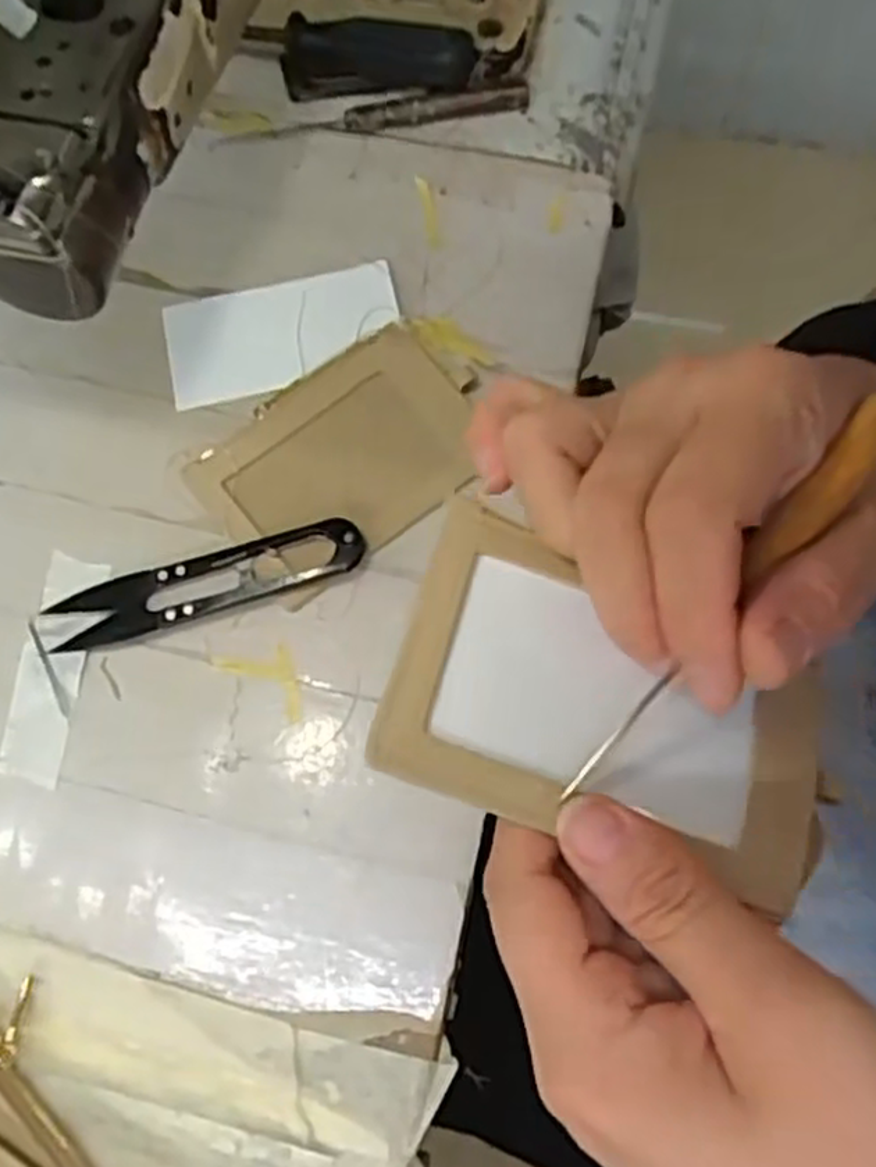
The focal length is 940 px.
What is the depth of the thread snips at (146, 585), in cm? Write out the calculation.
Endpoints: (42, 616), (354, 523)
Real span ≈ 12.3 cm
Span in the image = √((354 - 42)² + (616 - 523)²) = 326 px
Depth = focal length × real span / span in the image = 940 × 12.3 / 326 = 35.5 cm
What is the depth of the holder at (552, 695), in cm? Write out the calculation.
Endpoints: (403, 638), (817, 796)
Real span ≈ 10.7 cm
Span in the image = √((817 - 403)² + (796 - 638)²) = 443 px
Depth = focal length × real span / span in the image = 940 × 10.7 / 443 = 22.7 cm
